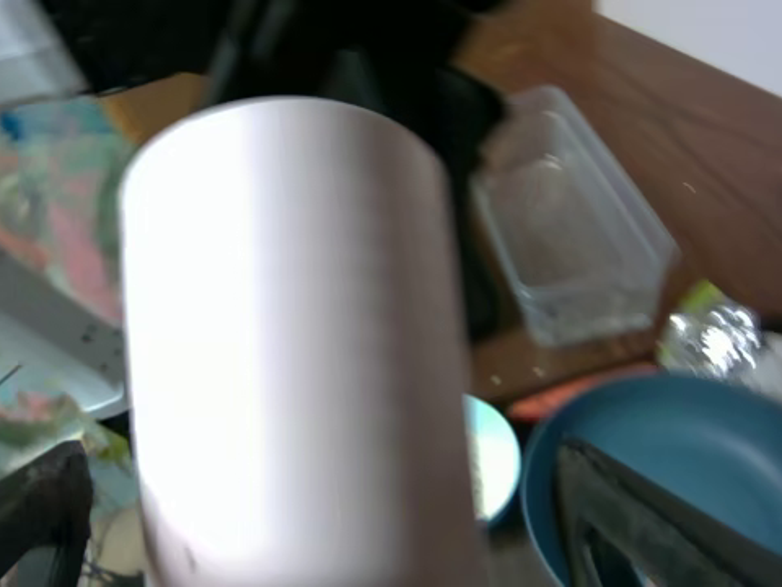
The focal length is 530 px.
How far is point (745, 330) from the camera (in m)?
0.420
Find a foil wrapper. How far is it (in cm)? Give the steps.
Position in the image: (712, 341)
Edge pixels: (693, 372), (736, 303)
Apparent size = √((736 - 693)² + (372 - 303)²) = 81 px
True size ≈ 6.4 cm
Distance = focal length × true size / apparent size = 530 × 6.4 / 81 = 41.9 cm
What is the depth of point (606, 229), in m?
0.568
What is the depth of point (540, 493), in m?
0.087
